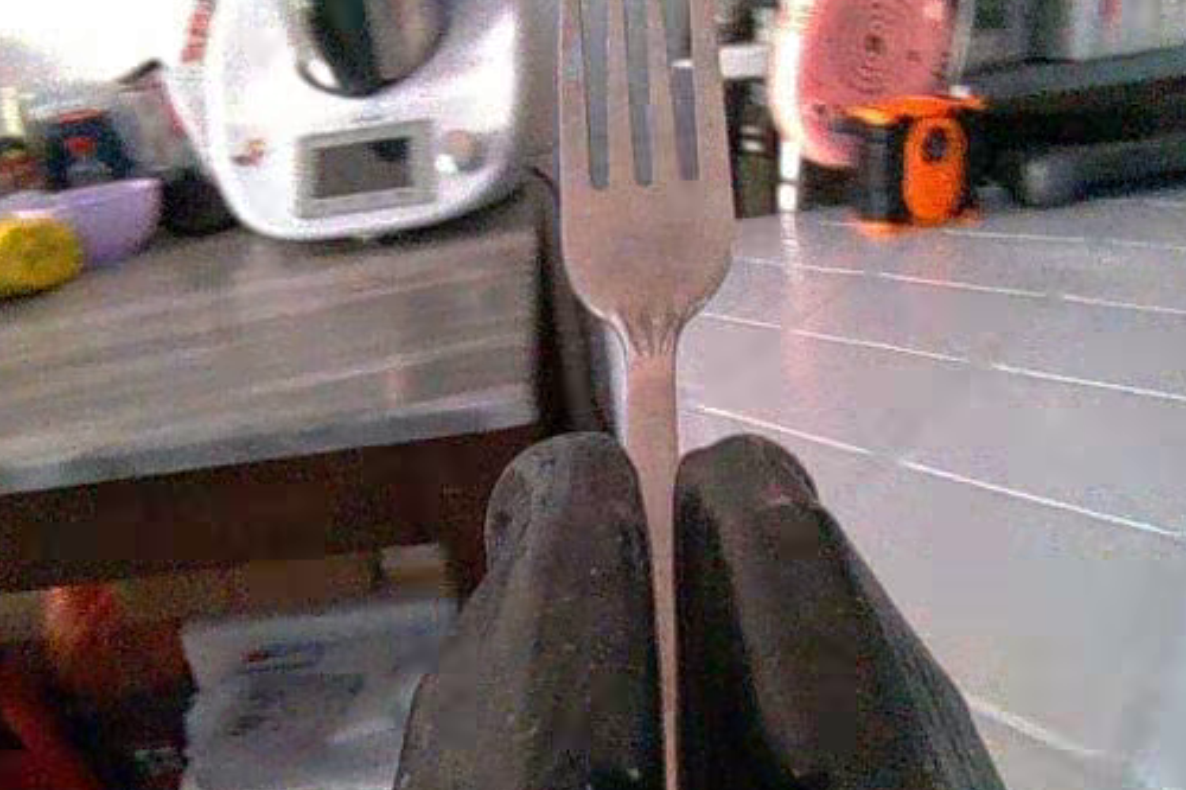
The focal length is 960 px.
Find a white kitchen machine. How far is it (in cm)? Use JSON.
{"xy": [359, 84], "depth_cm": 85.6}
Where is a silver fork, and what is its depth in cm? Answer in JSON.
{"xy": [643, 245], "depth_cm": 12.7}
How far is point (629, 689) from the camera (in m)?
0.06
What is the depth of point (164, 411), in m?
0.53
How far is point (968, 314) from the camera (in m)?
0.49
